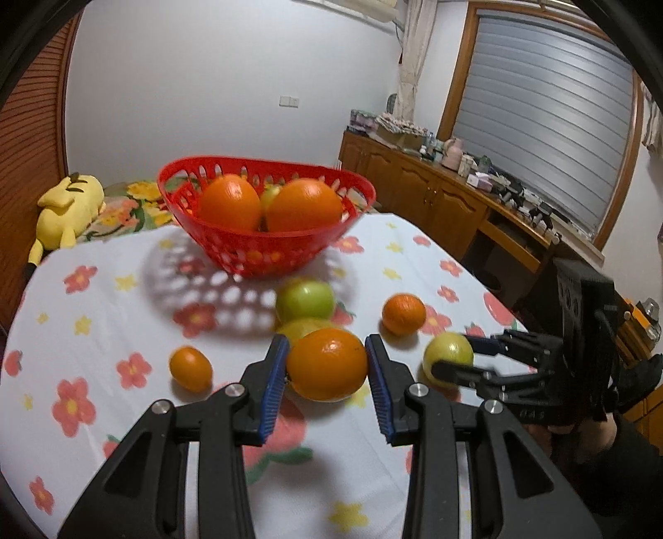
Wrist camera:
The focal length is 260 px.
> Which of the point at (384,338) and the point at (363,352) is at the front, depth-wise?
point at (363,352)
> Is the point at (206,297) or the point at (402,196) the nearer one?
point at (206,297)
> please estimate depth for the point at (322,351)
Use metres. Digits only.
0.102
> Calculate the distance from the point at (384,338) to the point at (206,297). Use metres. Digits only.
0.185
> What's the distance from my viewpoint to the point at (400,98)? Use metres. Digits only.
1.735
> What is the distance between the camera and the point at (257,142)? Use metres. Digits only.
1.850
